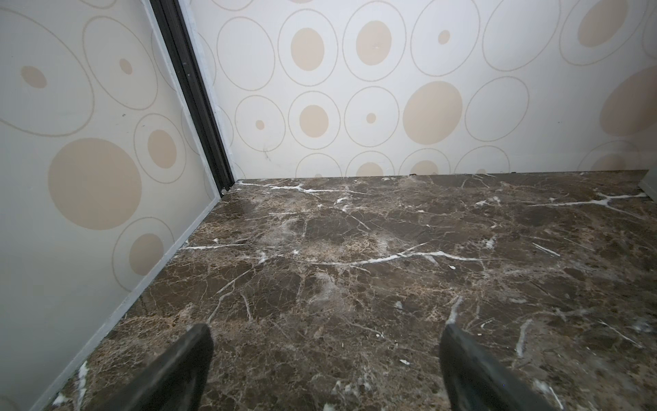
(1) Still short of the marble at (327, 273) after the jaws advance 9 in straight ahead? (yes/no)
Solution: no
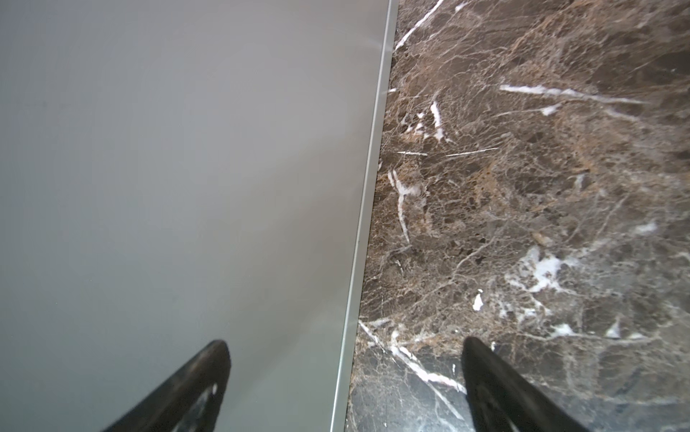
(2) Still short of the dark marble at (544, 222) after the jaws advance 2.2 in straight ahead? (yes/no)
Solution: yes
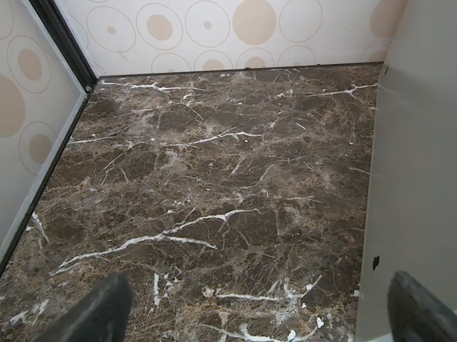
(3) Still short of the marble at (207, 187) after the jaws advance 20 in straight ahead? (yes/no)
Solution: no
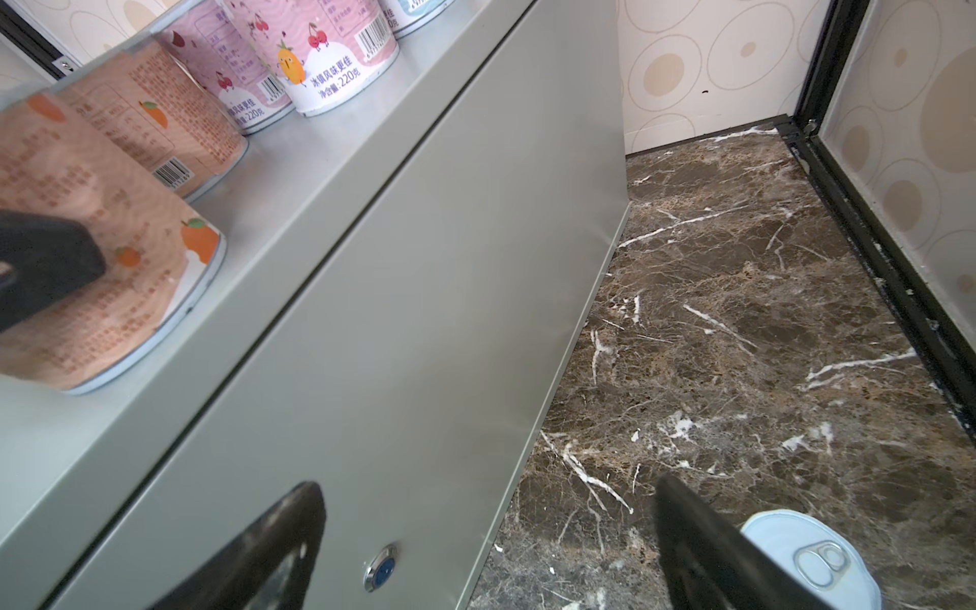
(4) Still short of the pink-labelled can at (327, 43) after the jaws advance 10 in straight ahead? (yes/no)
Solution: no
